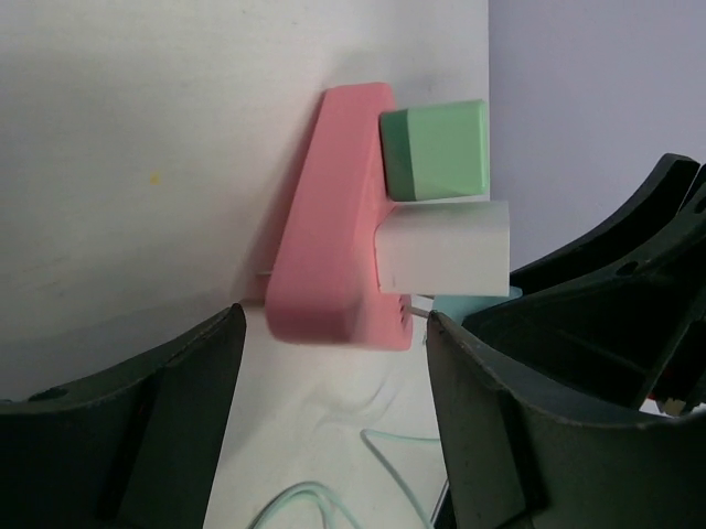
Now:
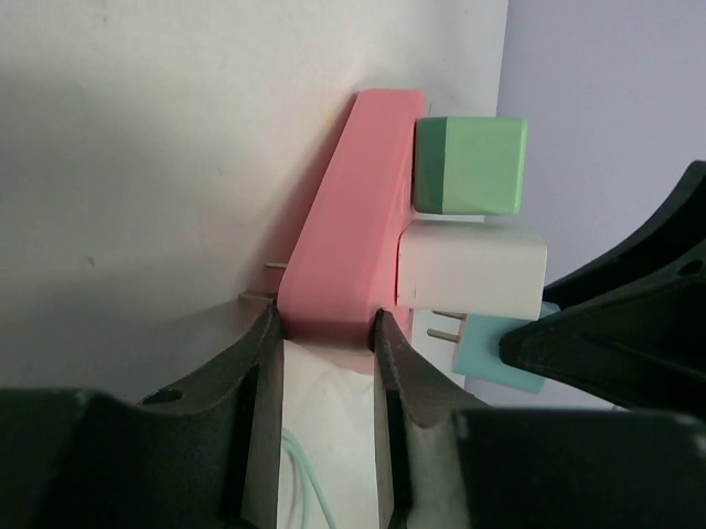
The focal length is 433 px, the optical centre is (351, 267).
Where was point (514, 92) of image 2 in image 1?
[511, 26]
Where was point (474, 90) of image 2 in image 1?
[460, 57]
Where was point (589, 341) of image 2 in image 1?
moved
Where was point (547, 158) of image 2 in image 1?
[554, 95]
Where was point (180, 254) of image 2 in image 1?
hidden
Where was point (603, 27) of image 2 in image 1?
out of view
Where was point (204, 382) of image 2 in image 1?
on the gripper
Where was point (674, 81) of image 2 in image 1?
out of view
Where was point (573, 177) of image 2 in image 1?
[584, 112]
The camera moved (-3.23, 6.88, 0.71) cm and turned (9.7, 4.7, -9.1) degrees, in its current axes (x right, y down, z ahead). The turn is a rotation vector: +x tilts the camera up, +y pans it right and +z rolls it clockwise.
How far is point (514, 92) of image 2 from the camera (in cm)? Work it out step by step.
In image 1: (511, 26)
Lens distortion: small
With the camera's turn undone = (511, 26) rotated by (-9.7, -4.7, 9.1) degrees = (489, 142)
Shift in y = 142 - 92 = 50 px
Pixels from centre = 142 - 267 = -125 px
Depth = (focal length · move down - pixels from centre · move ahead) / shift = (433 · 6.88 - (-125) · 0.71) / 50 = (2979.04 - (-88.75)) / 50 = 3067.79 / 50 = 61.4 cm
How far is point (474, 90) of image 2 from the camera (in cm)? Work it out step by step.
In image 1: (460, 57)
Lens distortion: small
With the camera's turn undone = (460, 57) rotated by (-9.7, -4.7, 9.1) degrees = (441, 159)
Shift in y = 159 - 90 = 69 px
Pixels from centre = 159 - 267 = -108 px
Depth = (focal length · move down - pixels from centre · move ahead) / shift = (433 · 6.88 - (-108) · 0.71) / 69 = (2979.04 - (-76.68)) / 69 = 3055.72 / 69 = 44.3 cm
